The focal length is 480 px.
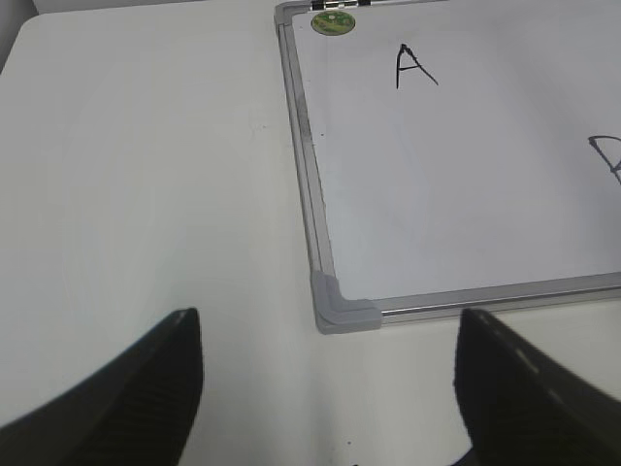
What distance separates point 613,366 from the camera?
0.346 m

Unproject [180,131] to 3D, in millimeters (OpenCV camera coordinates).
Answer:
(-134, -88, 494)

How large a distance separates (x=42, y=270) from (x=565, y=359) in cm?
41.3

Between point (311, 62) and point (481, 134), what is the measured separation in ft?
0.684

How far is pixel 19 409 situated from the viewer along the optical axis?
0.332 metres

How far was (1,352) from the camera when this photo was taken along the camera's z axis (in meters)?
0.355

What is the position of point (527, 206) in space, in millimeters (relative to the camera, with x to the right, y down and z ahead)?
(193, -10, 427)

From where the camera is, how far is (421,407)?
330mm

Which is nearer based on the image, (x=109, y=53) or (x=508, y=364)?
(x=508, y=364)

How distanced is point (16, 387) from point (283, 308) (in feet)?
0.645

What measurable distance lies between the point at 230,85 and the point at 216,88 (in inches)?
0.61

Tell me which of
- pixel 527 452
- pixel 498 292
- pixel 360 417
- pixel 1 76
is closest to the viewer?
pixel 527 452

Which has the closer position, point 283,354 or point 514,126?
point 283,354

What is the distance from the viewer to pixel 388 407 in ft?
1.084

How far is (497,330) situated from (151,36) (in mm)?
598

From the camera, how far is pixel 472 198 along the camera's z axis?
43.3cm

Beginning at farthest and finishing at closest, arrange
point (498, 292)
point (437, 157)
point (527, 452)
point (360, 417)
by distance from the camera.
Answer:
point (437, 157) > point (498, 292) > point (360, 417) > point (527, 452)

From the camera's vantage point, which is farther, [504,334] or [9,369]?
[9,369]

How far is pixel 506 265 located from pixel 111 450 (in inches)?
14.60

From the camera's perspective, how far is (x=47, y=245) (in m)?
0.412

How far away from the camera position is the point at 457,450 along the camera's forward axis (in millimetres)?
314

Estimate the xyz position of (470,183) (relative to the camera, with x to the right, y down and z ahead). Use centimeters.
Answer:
(14.8, -3.1, 44.4)

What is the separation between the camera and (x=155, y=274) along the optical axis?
1.295 ft
